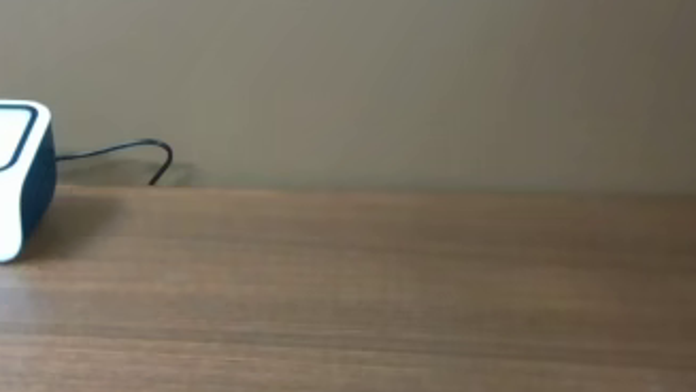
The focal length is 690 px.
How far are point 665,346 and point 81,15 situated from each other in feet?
1.65

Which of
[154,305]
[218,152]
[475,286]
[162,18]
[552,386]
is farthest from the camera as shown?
[218,152]

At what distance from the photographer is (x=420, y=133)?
63.0cm

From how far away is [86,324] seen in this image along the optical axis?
42.1 centimetres

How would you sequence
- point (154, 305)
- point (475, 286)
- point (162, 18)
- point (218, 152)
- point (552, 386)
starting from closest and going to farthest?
point (552, 386) < point (154, 305) < point (475, 286) < point (162, 18) < point (218, 152)

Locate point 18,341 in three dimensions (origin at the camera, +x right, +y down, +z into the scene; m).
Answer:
(-0.200, 0.089, 0.401)

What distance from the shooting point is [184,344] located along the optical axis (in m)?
0.41

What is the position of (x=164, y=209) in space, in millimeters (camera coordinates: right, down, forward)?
(-156, 12, 577)

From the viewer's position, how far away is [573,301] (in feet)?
1.60

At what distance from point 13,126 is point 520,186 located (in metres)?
0.44

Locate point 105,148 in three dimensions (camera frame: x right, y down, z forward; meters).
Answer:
(-0.223, -0.044, 0.616)

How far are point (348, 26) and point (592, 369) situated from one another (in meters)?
0.33

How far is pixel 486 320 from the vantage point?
45.7 centimetres

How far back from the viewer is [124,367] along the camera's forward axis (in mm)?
387

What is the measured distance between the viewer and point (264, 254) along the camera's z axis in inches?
20.41

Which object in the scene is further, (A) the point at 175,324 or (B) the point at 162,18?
(B) the point at 162,18

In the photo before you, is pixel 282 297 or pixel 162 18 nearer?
pixel 282 297

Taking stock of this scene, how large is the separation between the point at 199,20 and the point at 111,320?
0.27 meters

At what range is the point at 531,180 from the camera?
2.153 ft

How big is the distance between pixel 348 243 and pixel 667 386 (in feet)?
0.78

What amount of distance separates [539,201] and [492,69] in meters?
0.12

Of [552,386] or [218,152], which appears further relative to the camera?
[218,152]

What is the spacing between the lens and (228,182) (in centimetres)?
63.8
